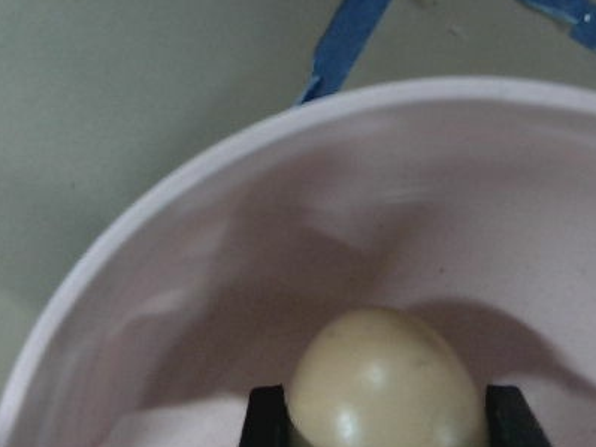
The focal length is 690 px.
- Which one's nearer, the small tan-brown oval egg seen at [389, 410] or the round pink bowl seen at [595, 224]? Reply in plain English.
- Between the round pink bowl seen at [595, 224] and the small tan-brown oval egg seen at [389, 410], the nearer to the camera turns out to be the small tan-brown oval egg.
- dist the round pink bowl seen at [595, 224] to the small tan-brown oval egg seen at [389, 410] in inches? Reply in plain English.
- Going straight from the round pink bowl seen at [595, 224] to the small tan-brown oval egg seen at [389, 410] covers 2.6 in.
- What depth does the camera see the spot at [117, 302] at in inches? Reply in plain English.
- By my estimate, the spot at [117, 302] is 6.4 in from the camera.
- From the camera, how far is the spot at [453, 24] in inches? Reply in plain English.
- Looking through the camera, the spot at [453, 24] is about 6.4 in away.
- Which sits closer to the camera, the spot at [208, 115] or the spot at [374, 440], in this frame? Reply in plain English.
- When the spot at [208, 115] and the spot at [374, 440] are compared by distance to the camera, the closer is the spot at [374, 440].
